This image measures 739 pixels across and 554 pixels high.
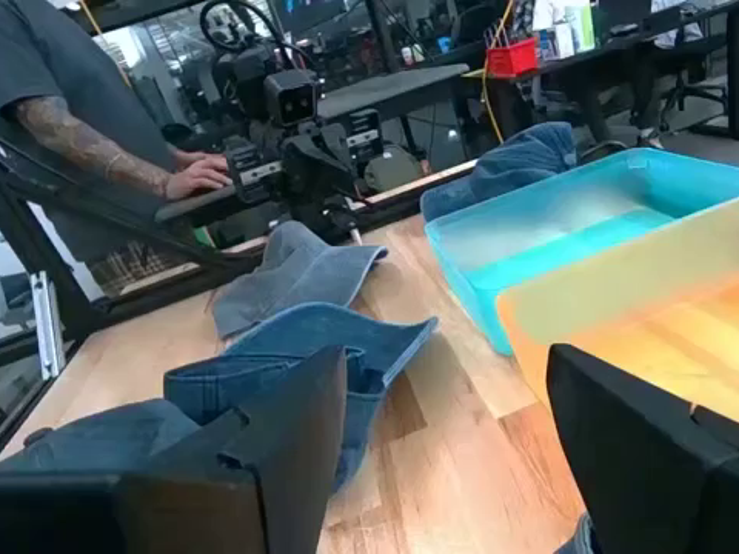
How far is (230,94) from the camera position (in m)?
0.600

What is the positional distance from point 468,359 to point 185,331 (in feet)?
1.314

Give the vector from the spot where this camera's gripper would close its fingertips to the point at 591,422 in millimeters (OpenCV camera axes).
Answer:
(19, 6, -25)

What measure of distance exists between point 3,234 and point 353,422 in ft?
2.091

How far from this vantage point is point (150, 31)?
364.8cm

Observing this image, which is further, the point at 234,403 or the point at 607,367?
the point at 234,403

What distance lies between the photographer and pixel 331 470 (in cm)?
9.3

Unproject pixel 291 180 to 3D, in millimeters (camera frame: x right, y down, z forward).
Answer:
(-85, -107, 563)

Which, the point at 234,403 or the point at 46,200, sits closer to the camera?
the point at 234,403

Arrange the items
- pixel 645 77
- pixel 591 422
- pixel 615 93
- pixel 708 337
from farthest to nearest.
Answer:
pixel 615 93
pixel 645 77
pixel 708 337
pixel 591 422

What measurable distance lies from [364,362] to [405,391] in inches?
1.63

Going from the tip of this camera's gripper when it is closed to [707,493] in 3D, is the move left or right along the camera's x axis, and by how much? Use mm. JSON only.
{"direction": "right", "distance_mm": 21}

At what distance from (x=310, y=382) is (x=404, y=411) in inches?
11.82

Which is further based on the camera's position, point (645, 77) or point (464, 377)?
point (645, 77)

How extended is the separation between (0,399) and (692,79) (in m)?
4.166

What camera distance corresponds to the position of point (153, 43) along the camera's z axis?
12.073 ft

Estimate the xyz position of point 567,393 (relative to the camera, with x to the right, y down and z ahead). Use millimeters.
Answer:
(38, 22, 92)

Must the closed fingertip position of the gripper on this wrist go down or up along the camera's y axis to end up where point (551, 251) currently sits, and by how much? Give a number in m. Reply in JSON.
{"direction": "up", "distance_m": 0.046}

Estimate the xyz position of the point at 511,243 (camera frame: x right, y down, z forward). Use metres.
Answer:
(0.155, -0.036, 0.532)

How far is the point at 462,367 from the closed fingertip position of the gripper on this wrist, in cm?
29.8

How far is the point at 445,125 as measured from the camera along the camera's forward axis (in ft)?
10.956

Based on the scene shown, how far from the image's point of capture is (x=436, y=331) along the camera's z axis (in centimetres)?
45.5

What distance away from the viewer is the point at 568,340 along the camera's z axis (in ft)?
1.187

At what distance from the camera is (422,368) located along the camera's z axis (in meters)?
0.413

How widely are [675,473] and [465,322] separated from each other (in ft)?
1.292

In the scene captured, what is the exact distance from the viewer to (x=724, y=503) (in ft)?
0.174

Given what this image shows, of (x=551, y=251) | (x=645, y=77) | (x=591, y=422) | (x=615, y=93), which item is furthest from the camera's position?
(x=615, y=93)
